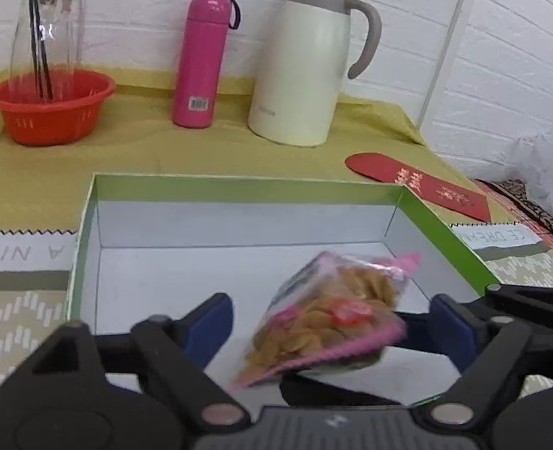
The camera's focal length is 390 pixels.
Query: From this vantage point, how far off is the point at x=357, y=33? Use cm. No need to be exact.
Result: ~63 cm
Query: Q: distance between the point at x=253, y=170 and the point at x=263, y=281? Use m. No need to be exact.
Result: ~0.21 m
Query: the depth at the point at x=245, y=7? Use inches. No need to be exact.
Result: ~22 in
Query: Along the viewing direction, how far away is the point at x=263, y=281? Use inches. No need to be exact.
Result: ~12 in
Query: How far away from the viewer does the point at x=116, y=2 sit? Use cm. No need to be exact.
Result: ~49 cm
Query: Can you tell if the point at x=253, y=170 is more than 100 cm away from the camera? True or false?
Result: false
